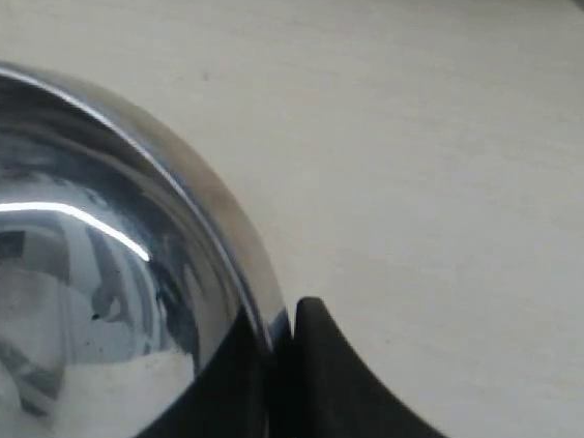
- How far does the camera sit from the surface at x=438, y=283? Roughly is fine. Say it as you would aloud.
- Fifteen centimetres
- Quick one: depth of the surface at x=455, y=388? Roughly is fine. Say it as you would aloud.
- Fifteen centimetres
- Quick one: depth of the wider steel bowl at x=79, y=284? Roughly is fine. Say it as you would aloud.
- Fourteen centimetres
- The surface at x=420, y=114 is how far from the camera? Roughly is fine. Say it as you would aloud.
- Fifteen centimetres
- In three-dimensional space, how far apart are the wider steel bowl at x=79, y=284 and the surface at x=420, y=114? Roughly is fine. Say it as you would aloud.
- Eleven centimetres
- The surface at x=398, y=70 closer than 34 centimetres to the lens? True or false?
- True
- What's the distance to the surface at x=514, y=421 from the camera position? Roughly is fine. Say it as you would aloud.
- Fifteen centimetres
